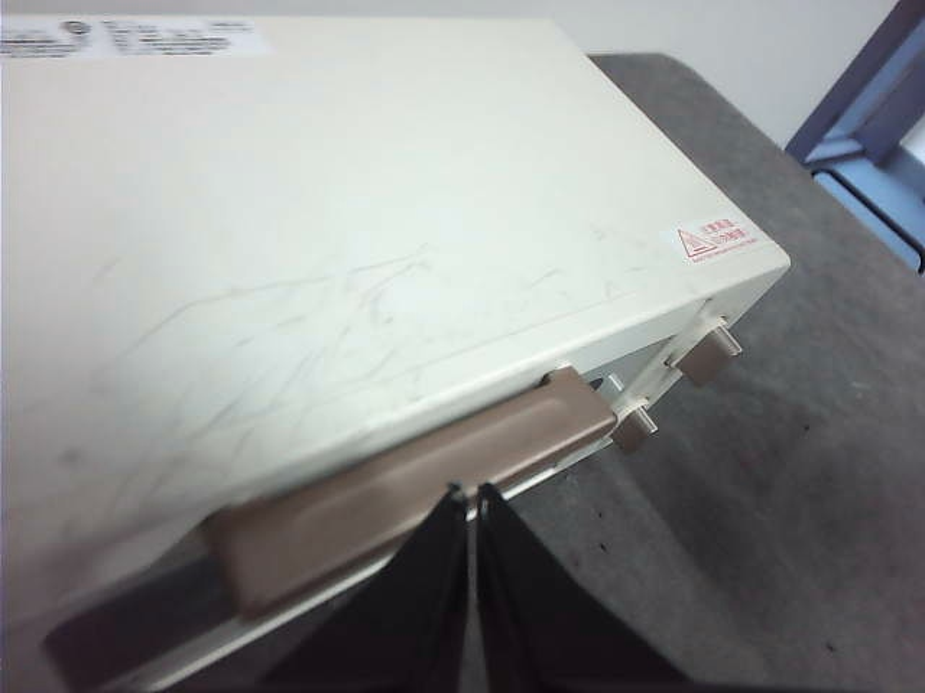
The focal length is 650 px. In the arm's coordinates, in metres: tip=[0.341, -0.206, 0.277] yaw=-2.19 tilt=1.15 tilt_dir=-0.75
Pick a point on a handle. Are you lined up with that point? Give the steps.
Handle: pixel (390, 500)
Going straight down, the gripper lands at: (425, 571)
Offset right in the picture: about -0.009 m
Offset up in the picture: about 0.026 m
Picture right, in the arm's axes = (cos(yaw), sin(yaw)) = (cos(-2.19), sin(-2.19)) = (-0.580, -0.814)
Picture up, in the arm's axes = (-sin(yaw), cos(yaw)) = (0.814, -0.580)
Move = offset right * picture right + offset up * picture up = -0.009 * (-0.580, -0.814) + 0.026 * (0.814, -0.580) = (0.026, -0.008) m
Goal = tip + move = (0.341, -0.206) + (0.026, -0.008) = (0.367, -0.214) m
Length of the move = sqrt(0.026^2 + (-0.008)^2) = 0.027 m
Lined up (within 0.02 m)? 0.027 >= 0.02, so no
